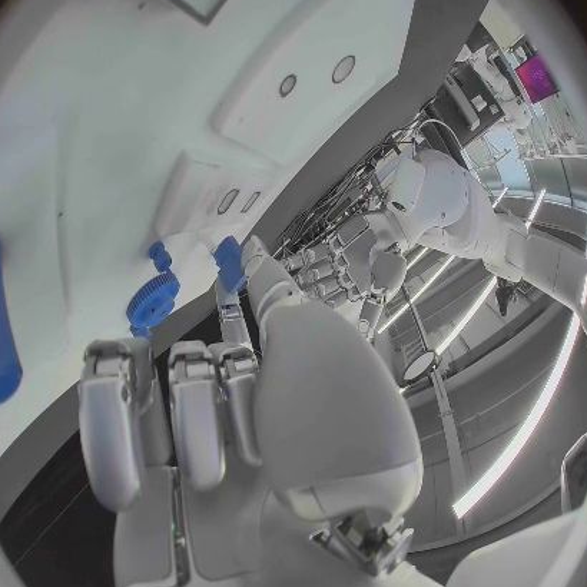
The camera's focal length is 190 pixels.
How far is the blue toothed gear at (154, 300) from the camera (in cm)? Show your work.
True size ≈ 5.9 cm
Edge pixels: (131, 324), (177, 278)
Apparent size = √((177 - 131)² + (324 - 278)²) = 65 px
Depth = focal length × true size / apparent size = 190 × 5.9 / 65 = 17.2 cm
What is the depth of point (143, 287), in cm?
14.8
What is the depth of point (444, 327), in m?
3.19
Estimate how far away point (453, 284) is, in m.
3.37
